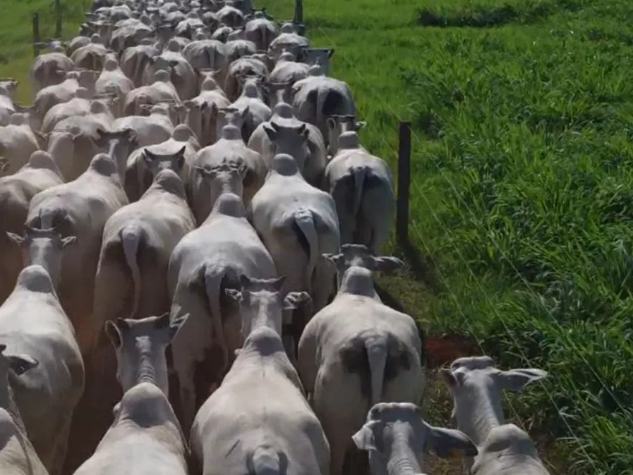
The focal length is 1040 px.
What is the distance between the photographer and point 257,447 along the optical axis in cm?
473

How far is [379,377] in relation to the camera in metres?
5.77

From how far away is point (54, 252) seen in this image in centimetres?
734

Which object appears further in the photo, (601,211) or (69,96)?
(69,96)

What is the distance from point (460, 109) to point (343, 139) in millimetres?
4120

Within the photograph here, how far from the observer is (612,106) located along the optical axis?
13867 millimetres

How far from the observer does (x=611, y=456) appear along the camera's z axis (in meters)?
5.99

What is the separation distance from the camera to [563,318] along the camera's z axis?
7757 mm

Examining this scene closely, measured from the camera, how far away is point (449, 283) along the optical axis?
909 centimetres

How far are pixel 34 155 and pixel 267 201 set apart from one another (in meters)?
2.59

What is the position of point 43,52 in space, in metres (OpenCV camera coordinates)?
(-4.51, -3.06, 16.85)

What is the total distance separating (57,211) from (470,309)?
3.30m

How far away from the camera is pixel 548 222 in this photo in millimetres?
9387

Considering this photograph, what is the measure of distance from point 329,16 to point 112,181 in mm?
14105

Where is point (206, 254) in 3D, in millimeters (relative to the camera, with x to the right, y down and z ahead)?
(-743, 113, 6925)

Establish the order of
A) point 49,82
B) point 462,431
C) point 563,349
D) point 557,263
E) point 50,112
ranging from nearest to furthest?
point 462,431
point 563,349
point 557,263
point 50,112
point 49,82

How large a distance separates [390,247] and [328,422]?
4518mm

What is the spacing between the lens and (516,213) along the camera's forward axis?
32.1 ft

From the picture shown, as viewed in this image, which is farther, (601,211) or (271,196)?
(601,211)

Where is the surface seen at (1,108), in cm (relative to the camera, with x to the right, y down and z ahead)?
(-357, -147, 1151)

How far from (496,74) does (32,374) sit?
11.4 m

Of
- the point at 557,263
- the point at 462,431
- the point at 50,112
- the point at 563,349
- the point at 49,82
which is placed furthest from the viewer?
the point at 49,82

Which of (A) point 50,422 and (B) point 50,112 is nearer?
(A) point 50,422
